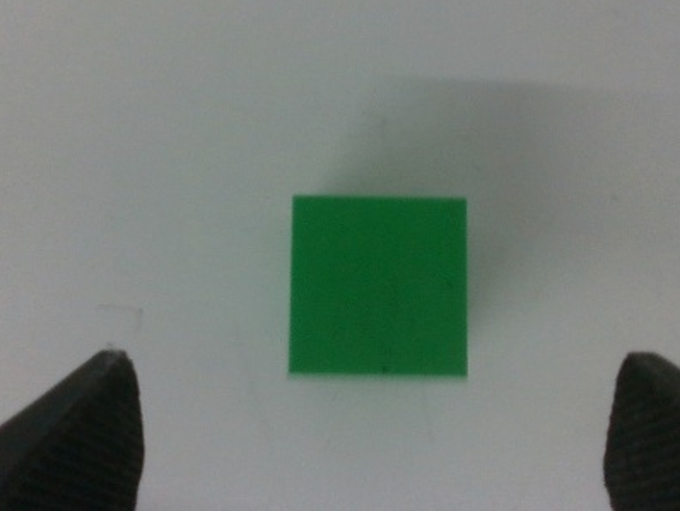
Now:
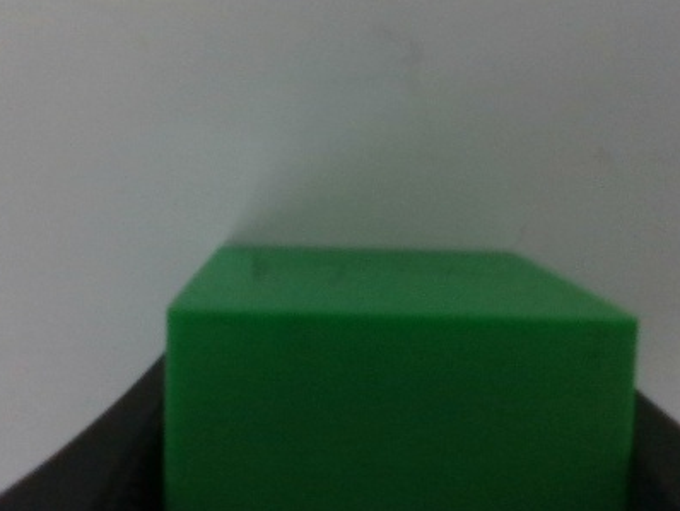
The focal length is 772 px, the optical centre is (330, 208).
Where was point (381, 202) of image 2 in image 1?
[376, 187]
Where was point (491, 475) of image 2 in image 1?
[415, 261]
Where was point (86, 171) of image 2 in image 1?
[236, 174]
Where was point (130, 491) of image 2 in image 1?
on the gripper
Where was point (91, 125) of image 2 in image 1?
[238, 152]
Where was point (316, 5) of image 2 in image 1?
[342, 95]
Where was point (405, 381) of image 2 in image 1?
[380, 223]
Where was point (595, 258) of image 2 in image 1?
[483, 213]
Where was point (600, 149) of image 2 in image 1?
[481, 159]
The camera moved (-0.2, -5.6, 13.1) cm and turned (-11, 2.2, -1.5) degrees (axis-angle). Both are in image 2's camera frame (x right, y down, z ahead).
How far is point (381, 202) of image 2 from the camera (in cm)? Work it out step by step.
In image 1: (376, 187)
Lens distortion: small
Corrected for the turn = (376, 187) rotated by (11, -2.2, 1.5) degrees = (349, 37)
Shift in y = 37 - 202 = -165 px
Pixels from centre = 37 - 208 = -171 px
Depth = (focal length * move down - pixels from centre * move ahead) / shift = (772 * (-5.6) - (-171) * 13.1) / (-165) = (-4323.2 - (-2240.1)) / (-165) = -2083.1 / (-165) = 12.6 cm
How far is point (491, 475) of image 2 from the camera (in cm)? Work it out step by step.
In image 1: (415, 261)
Lens distortion: small
Corrected for the turn = (415, 261) rotated by (11, -2.2, 1.5) degrees = (386, 114)
Shift in y = 114 - 475 = -361 px
Pixels from centre = 114 - 208 = -94 px
Depth = (focal length * move down - pixels from centre * move ahead) / shift = (772 * (-5.6) - (-94) * 13.1) / (-361) = (-4323.2 - (-1231.4)) / (-361) = -3091.8 / (-361) = 8.6 cm
